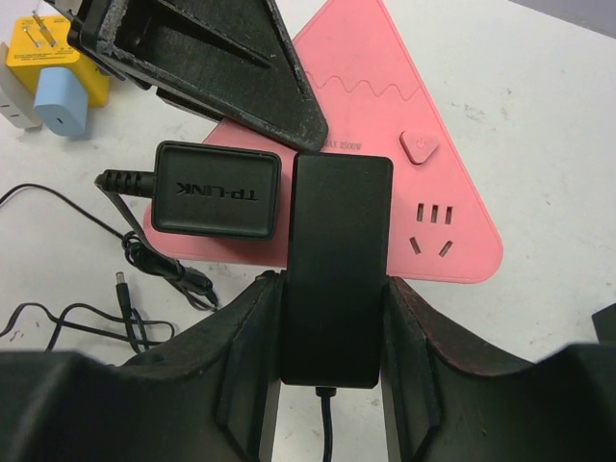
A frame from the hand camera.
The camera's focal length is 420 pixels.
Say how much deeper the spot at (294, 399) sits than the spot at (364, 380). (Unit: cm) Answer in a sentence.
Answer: The camera's distance to the spot at (294, 399) is greater than its distance to the spot at (364, 380) by 17.1 cm.
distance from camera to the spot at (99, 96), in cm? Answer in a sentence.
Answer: The distance from the camera to the spot at (99, 96) is 41.8 cm.
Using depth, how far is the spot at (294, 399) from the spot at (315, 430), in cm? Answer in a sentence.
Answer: From the spot at (294, 399) to the spot at (315, 430) it is 2.5 cm.
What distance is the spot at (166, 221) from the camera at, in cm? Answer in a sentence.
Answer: The spot at (166, 221) appears at a camera distance of 12.1 cm.
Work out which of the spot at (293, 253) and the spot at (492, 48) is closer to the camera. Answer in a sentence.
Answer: Comparing how far the spot at (293, 253) and the spot at (492, 48) are from the camera, the nearer is the spot at (293, 253).
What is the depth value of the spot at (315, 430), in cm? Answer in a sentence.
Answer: Relative to the camera, the spot at (315, 430) sits at a depth of 28.6 cm.
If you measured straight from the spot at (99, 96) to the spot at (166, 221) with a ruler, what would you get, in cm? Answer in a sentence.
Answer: A string stretched from the spot at (99, 96) to the spot at (166, 221) would measure 36.0 cm.
